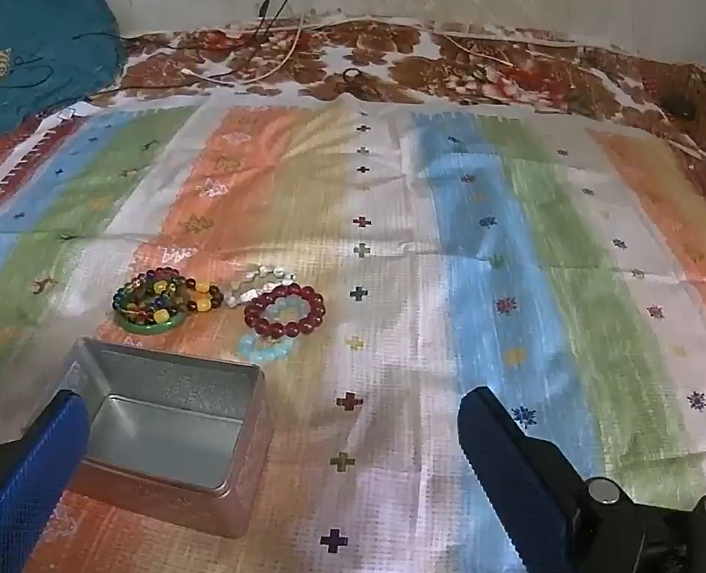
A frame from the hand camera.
Query: Find the real distance, not the image one, between the spot at <581, 296> and the spot at <406, 307>. In inches, please.
Result: It's about 7.6 inches.
Query: Which is the closer of the two, the spot at <180, 119> or the spot at <518, 486>?
Result: The spot at <518, 486> is the nearer one.
Query: Checking: how far is the spot at <543, 5> from the spot at <518, 486> (inches)?
Result: Roughly 46.3 inches in a straight line.
Query: Distance of the spot at <180, 119> relative to the spot at <385, 44> (inches)?
Result: That's roughly 19.5 inches.
Query: Work out how far the spot at <581, 296> is from the camera's viewpoint. In inches, please.
Result: 17.3 inches, roughly.
Query: I want to know how far the spot at <543, 5> is from the camera. In inches, please.
Result: Roughly 35.8 inches.
Query: What's the camera's distance to the spot at <449, 550> (inches)?
Result: The depth is 10.2 inches.
Query: Which is closest to the camera between the spot at <406, 307> and the spot at <385, 44>?
Result: The spot at <406, 307>, by the look of it.
